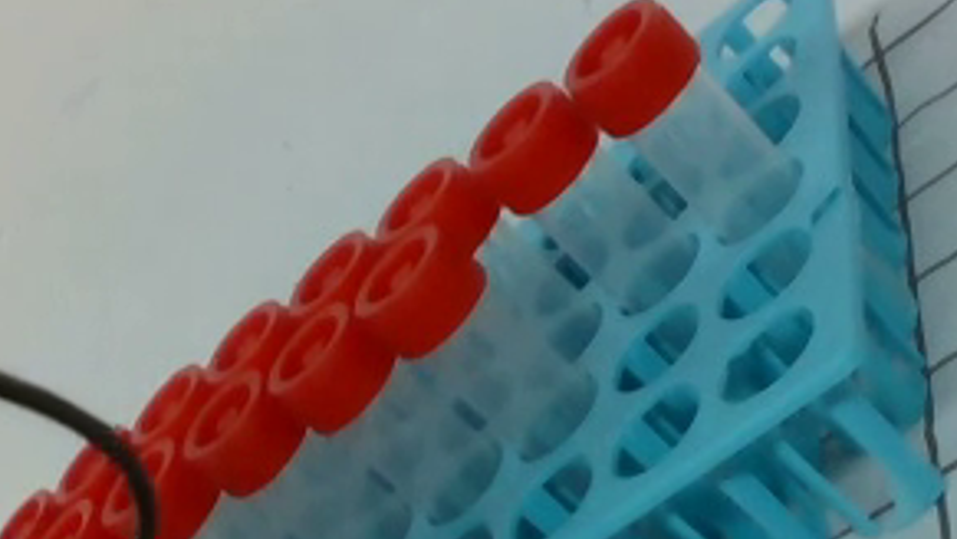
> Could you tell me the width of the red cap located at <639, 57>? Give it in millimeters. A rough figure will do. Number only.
27
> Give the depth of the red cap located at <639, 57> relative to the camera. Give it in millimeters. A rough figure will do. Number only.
431
